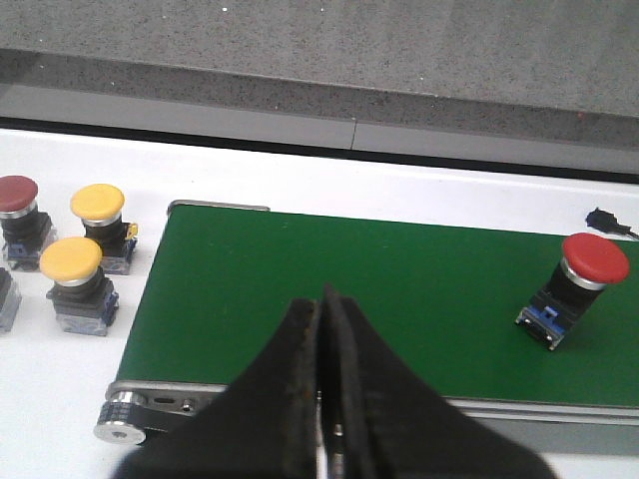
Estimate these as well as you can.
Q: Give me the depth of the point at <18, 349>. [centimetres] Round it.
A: ~36 cm
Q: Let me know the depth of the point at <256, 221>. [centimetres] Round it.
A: ~39 cm
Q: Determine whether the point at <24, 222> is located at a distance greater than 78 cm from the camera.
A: No
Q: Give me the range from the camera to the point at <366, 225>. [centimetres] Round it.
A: ~40 cm
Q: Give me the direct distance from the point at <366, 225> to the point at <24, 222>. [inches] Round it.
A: ~10 in
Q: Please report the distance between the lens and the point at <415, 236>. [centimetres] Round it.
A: ~40 cm
